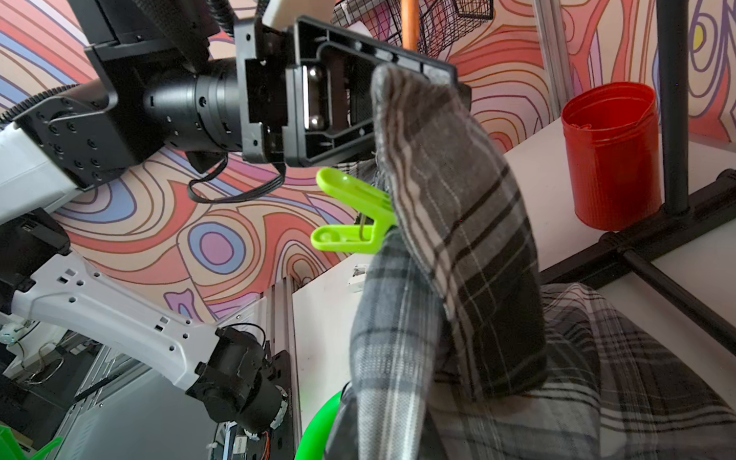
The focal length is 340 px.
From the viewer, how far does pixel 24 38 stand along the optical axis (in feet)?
1.728

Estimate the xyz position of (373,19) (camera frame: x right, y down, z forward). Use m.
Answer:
(0.010, -0.347, 0.595)

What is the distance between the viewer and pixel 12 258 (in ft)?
1.149

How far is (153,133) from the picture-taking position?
24.5cm

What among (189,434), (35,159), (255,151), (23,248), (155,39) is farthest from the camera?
(189,434)

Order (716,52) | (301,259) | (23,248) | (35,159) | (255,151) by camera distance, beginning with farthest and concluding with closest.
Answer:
(301,259) > (716,52) > (23,248) > (35,159) > (255,151)

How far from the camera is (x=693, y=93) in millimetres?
506

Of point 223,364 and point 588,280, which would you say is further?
point 223,364

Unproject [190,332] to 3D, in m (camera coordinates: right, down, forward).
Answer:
(-0.217, 0.117, 0.443)

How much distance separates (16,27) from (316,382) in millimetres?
648

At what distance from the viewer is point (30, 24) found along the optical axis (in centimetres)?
52.1

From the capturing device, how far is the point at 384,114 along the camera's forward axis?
8.2cm

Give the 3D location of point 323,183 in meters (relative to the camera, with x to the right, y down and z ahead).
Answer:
(-0.014, -0.014, 0.113)

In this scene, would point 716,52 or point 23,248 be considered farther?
point 716,52

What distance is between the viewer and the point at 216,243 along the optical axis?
0.726 metres

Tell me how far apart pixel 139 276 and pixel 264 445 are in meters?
0.435

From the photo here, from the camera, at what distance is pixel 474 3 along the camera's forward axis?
1.841 ft

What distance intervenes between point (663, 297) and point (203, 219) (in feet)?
2.426

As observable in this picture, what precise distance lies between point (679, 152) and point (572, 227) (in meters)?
0.173

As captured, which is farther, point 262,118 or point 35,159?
point 35,159

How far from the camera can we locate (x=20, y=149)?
0.256m

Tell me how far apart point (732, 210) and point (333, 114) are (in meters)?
0.496

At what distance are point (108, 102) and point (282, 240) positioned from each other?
0.537 meters
